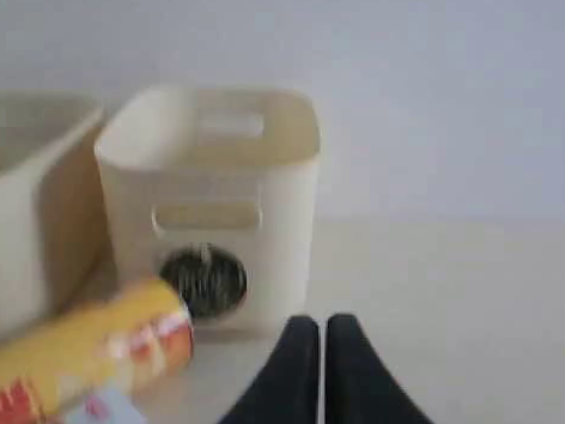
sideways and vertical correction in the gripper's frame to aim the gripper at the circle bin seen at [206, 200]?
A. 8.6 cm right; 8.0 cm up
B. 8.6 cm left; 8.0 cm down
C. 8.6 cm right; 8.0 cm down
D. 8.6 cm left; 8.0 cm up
B

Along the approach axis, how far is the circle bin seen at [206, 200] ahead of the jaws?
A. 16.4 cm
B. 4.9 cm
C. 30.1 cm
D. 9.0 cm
C

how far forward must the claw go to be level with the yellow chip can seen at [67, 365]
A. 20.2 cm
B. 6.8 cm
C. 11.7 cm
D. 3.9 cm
A

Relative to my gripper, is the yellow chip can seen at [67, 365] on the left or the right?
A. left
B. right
A

